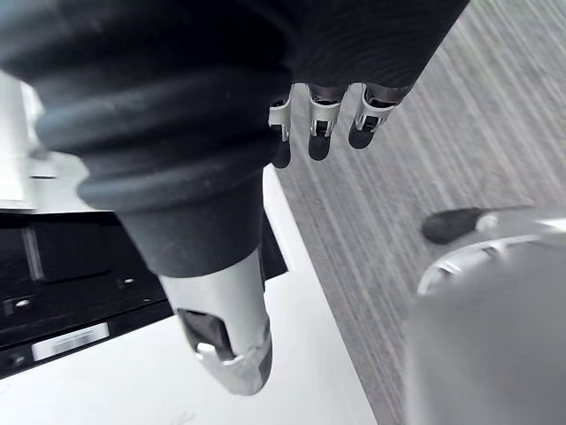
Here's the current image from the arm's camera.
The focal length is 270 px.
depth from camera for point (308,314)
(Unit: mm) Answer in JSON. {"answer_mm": 597}
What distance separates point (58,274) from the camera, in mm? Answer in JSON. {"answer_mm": 302}
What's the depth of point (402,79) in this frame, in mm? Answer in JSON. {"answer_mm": 77}
